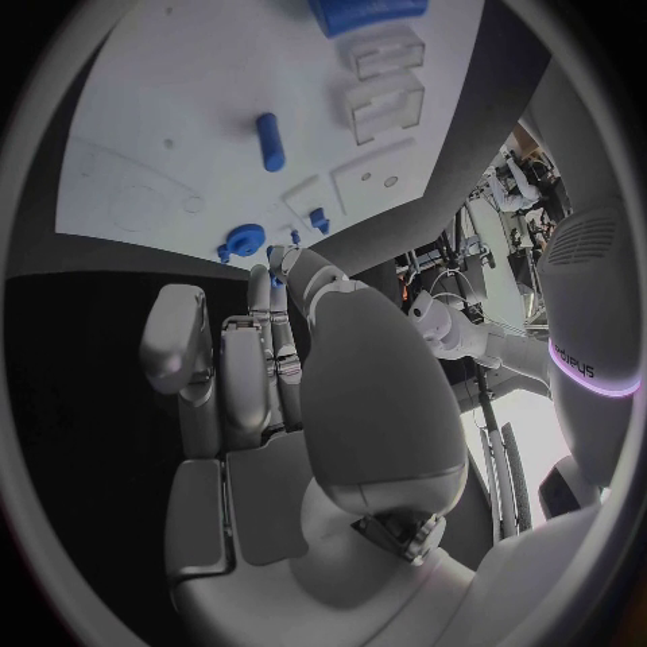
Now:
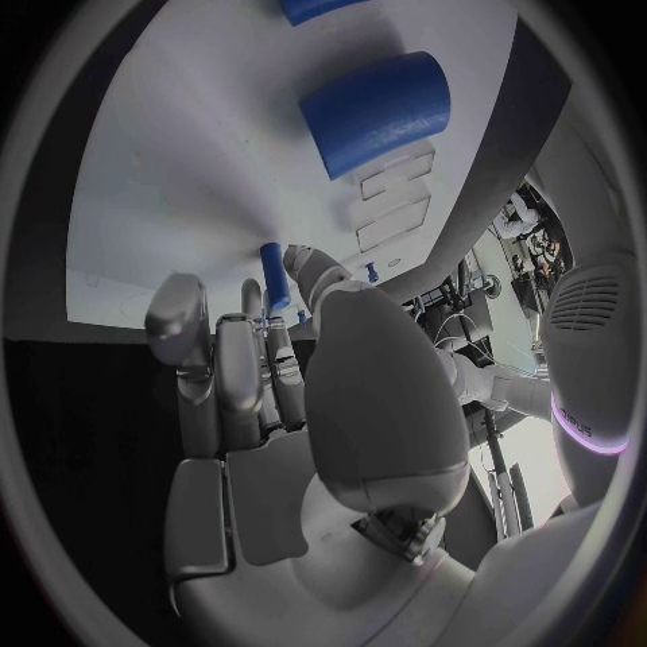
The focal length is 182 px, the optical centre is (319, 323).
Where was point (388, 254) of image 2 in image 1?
[385, 166]
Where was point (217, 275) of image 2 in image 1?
[214, 154]
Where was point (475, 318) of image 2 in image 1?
[470, 281]
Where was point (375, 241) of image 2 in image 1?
[371, 135]
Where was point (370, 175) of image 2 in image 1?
[365, 54]
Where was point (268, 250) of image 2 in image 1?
[267, 119]
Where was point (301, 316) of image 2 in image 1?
[295, 234]
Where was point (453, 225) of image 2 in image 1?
[450, 154]
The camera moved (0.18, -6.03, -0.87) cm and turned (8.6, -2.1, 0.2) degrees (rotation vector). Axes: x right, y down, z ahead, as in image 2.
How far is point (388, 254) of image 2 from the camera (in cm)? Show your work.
Match in image 1: (385, 166)
Lens distortion: too large to triangulate
Estimated depth ≈ 22.6 cm
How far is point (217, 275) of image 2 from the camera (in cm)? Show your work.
Match in image 1: (214, 154)
Lens distortion: too large to triangulate
Estimated depth ≈ 13.4 cm
